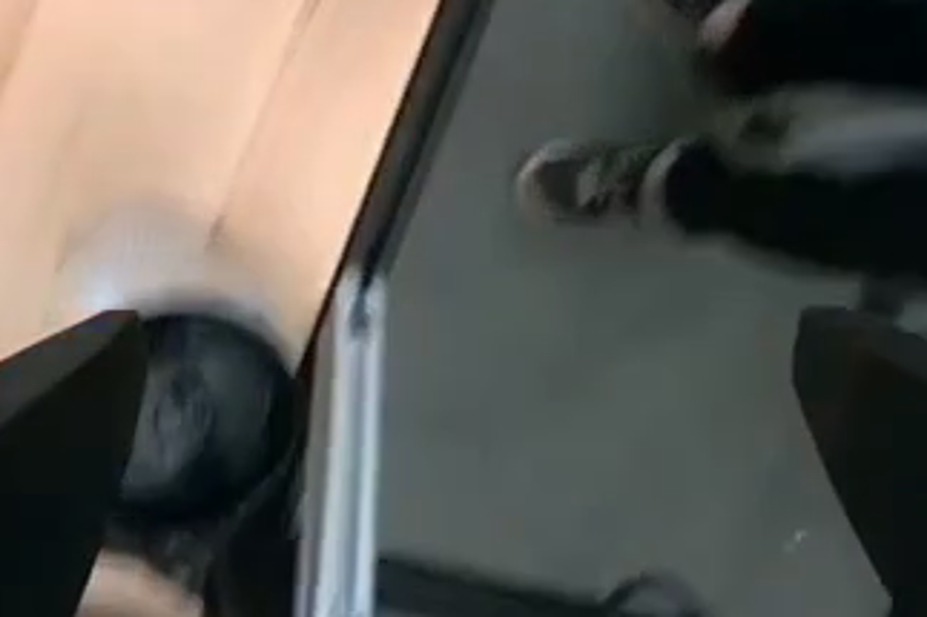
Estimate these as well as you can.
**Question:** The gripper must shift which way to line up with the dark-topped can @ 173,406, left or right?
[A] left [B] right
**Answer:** A

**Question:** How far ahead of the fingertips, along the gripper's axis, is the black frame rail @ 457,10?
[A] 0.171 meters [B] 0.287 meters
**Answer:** B

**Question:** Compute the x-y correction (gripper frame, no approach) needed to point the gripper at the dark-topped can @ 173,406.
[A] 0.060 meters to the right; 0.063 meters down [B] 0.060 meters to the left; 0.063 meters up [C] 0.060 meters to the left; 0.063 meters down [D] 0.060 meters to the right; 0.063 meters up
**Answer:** C

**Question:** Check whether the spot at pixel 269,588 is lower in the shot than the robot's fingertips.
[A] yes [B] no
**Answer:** A

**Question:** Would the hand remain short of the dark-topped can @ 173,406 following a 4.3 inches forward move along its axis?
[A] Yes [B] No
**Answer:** B

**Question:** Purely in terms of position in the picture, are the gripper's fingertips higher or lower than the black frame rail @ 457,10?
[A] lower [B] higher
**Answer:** A

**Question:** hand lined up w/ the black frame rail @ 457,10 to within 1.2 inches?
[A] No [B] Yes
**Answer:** B

